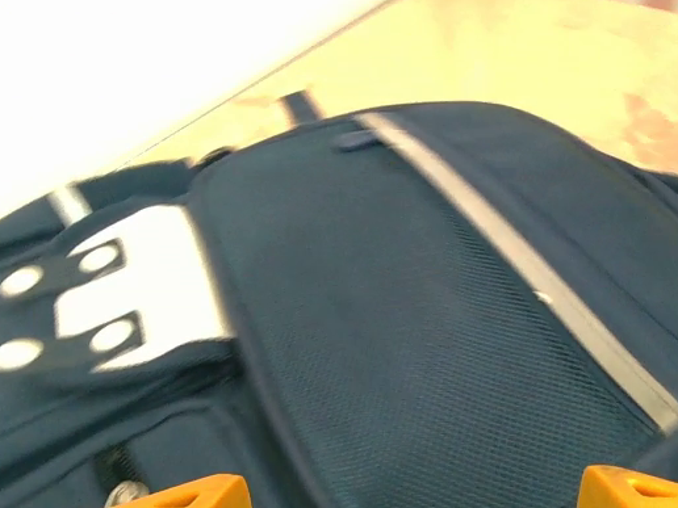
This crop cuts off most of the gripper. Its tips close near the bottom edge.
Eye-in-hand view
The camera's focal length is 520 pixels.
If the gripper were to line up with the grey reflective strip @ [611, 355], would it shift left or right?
right

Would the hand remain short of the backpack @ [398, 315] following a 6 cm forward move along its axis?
yes

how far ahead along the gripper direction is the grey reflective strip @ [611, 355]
approx. 6.6 cm

